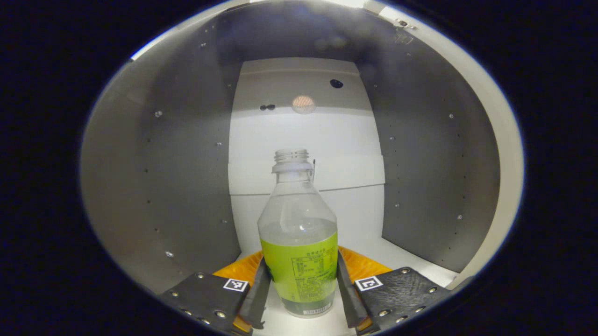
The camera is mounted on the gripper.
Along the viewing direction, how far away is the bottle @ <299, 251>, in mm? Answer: 85 mm
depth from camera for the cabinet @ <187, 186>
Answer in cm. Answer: 16.1 cm
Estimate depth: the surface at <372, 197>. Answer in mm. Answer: 330 mm
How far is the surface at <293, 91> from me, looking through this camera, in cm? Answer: 34.5 cm
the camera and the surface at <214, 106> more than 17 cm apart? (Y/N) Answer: Y
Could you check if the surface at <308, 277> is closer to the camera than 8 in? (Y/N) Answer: Y
